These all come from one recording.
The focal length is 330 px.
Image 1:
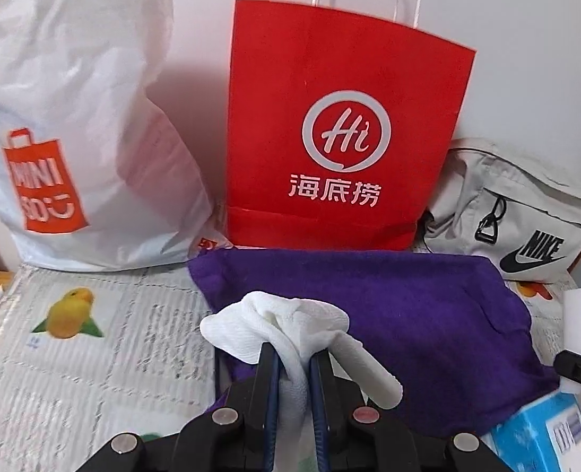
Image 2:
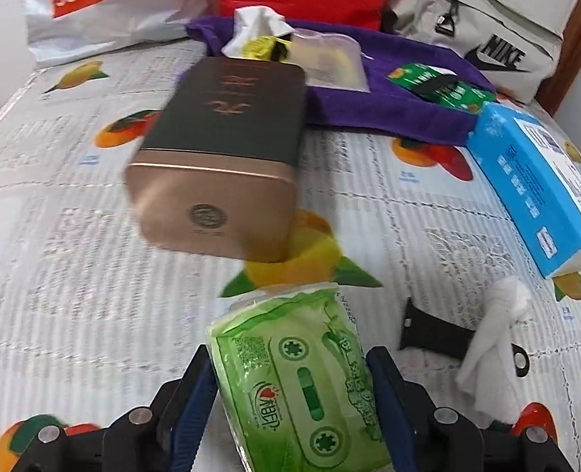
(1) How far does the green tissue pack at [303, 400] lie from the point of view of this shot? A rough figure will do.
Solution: 94 mm
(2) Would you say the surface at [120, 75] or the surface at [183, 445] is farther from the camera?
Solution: the surface at [120, 75]
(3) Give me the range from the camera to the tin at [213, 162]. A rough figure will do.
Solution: 132 mm
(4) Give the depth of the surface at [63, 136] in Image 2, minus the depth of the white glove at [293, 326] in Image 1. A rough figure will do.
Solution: 113 mm
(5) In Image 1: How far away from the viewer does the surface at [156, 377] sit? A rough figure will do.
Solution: 243 mm
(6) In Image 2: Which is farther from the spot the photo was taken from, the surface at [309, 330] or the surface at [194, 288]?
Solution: the surface at [194, 288]
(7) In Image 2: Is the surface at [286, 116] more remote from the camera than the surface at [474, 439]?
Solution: yes
